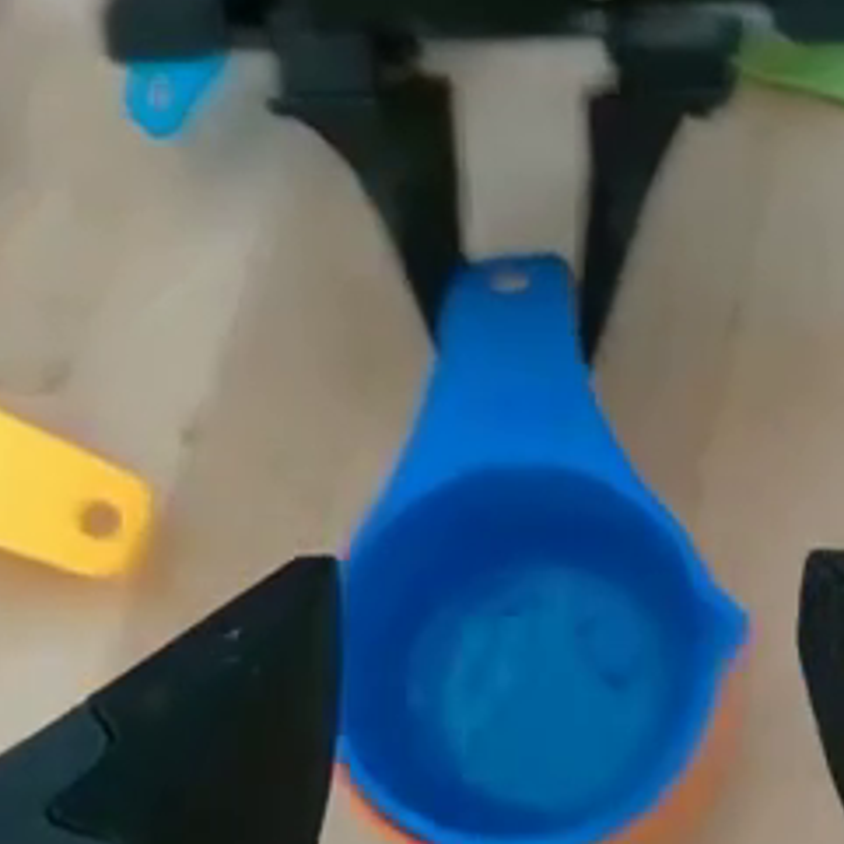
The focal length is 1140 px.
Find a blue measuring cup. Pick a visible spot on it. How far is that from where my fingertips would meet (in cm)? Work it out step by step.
Where the fingertips would meet: pixel (576, 616), depth: about 11.0 cm
Blue measuring cup: pixel (544, 621), depth: about 25.0 cm
Ahead = object depth - fingertip depth = 25.0 - 11.0 = 14.0 cm
Right of the fingertips: about 0.6 cm
Down from the fingertips: about 2.6 cm
Distance = sqrt(ahead^2 + right^2 + down^2) = sqrt(14.0^2 + 0.6^2 + 2.6^2) = 14.3 cm
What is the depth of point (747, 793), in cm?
24.8
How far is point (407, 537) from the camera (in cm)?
23.9
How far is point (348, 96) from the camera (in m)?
0.245
